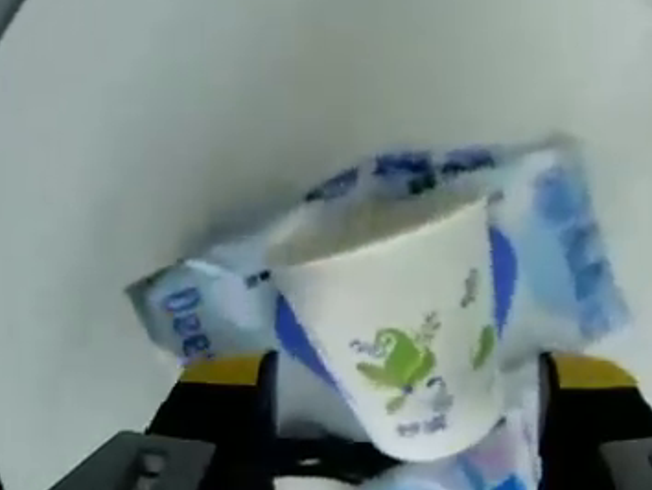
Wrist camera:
Input: What's the camera's distance to point <253, 63>? A rough figure will do. Say it as you would aloud.
Output: six inches
Input: What's the range from the camera to point <240, 45>? A rough figure will do. Say it as you would aloud.
Output: six inches
Input: the camera and point <465, 402> more than 7 inches apart? Yes or no?
Output: no
Input: Checking: how far is point <188, 104> from my camera right now? A rough figure will do. Say it as you would aloud.
Output: six inches
Input: In this picture, how far from the camera is point <172, 326>? A rough figure will do. Say it as you would aloud.
Output: six inches
Input: camera to point <150, 312> distance pls
A rough figure will do. Say it as you would aloud.
Output: six inches
